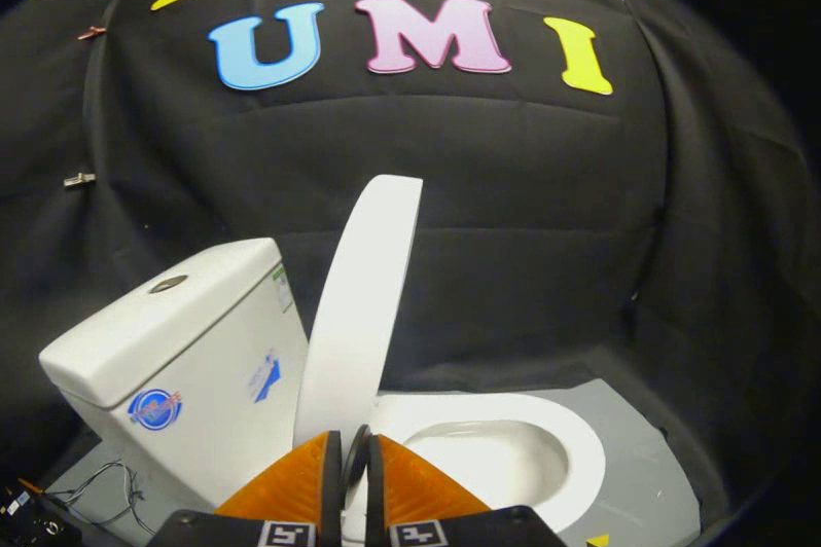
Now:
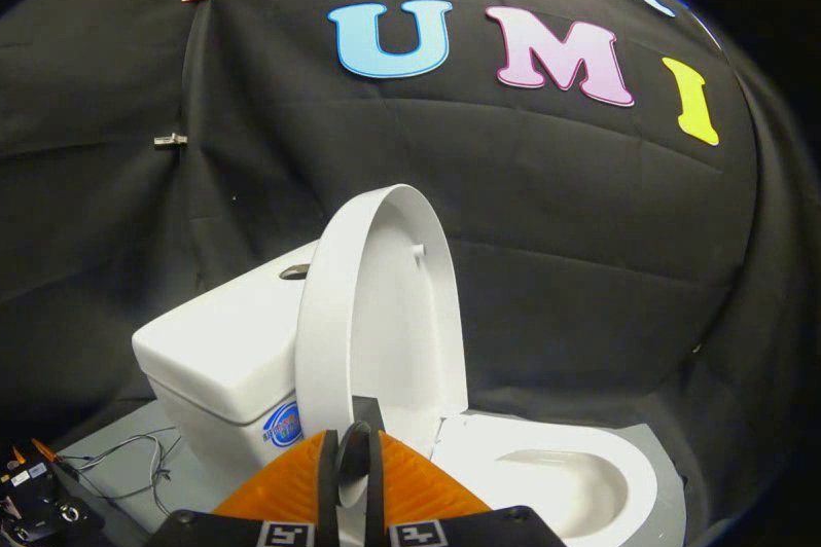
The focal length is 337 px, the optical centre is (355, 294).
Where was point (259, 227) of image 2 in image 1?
[174, 251]
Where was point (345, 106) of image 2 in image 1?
[229, 122]
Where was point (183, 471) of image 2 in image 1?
[156, 492]
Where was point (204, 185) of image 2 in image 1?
[117, 219]
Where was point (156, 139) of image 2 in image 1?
[66, 181]
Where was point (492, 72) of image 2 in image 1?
[363, 64]
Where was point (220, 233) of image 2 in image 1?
[140, 263]
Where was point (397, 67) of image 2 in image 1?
[273, 76]
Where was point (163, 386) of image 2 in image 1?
[66, 392]
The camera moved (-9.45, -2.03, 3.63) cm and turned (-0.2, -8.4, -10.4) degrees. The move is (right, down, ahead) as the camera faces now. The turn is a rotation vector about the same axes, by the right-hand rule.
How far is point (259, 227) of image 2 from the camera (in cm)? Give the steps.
In image 1: (174, 251)
Lens distortion: too large to triangulate
Depth ≈ 93.7 cm
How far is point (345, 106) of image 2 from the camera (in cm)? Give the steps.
In image 1: (229, 122)
Lens distortion: too large to triangulate
Depth ≈ 69.9 cm
